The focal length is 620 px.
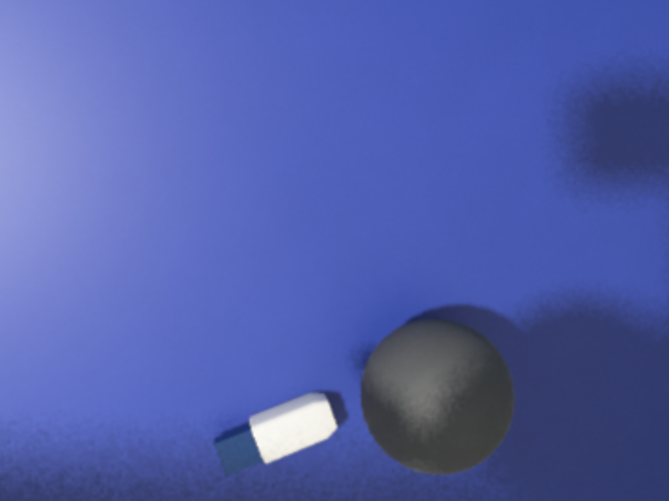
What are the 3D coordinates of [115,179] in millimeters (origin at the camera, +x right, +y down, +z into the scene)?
(-91, -29, 260)

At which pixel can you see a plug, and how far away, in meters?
(276, 432), 0.277 meters

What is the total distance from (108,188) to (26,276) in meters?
0.049

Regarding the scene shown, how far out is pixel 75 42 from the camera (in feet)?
0.817

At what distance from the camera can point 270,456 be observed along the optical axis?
0.278 meters

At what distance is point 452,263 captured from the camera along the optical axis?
0.298 metres

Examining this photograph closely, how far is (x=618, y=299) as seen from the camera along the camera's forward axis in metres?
0.320

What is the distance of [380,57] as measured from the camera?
274mm

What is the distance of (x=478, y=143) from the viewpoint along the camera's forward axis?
29.0cm

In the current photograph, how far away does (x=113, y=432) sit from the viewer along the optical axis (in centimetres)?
27.8

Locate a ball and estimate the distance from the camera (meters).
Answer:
[436,396], 0.238 meters

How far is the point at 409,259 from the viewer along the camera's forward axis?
0.960 ft

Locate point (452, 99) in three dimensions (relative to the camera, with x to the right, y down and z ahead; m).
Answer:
(0.055, -0.070, 0.284)
